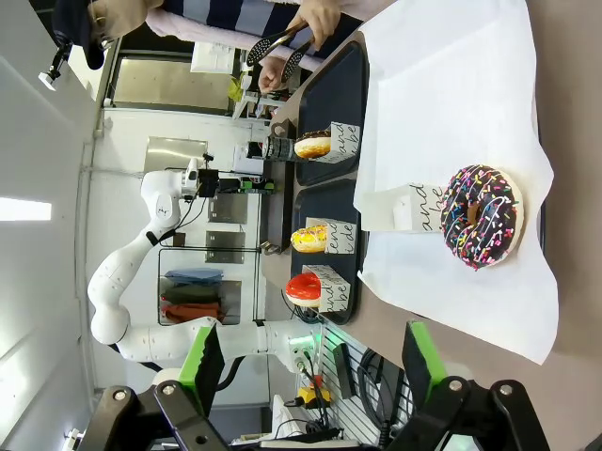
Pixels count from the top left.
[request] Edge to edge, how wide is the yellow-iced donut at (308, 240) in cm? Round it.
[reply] 4
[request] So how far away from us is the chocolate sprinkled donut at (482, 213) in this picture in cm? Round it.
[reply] 27
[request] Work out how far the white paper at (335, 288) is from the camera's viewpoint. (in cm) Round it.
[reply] 56
